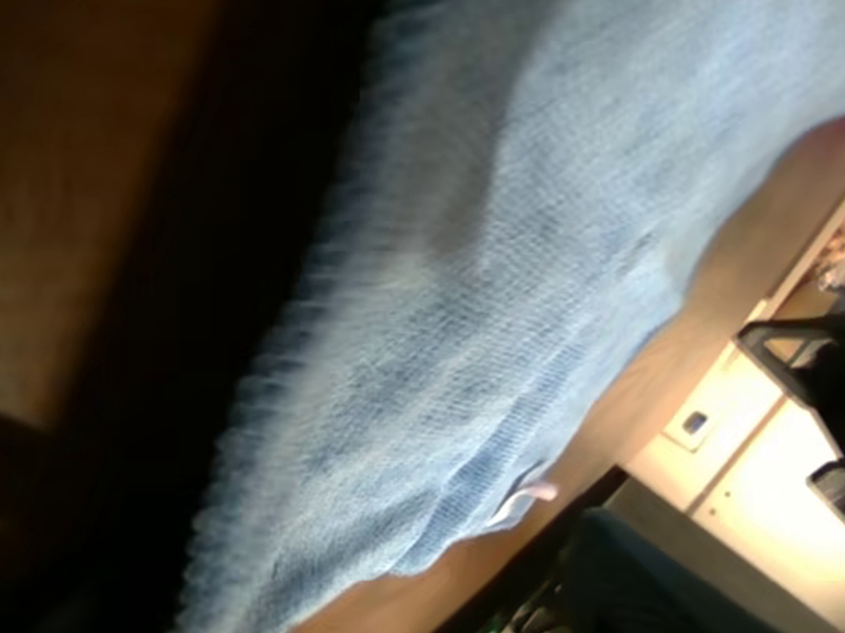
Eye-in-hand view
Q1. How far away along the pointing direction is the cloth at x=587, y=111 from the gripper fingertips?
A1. approximately 0.048 m

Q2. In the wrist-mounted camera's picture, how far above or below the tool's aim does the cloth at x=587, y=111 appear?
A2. 0.057 m up

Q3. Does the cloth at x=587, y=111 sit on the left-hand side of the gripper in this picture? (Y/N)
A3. N

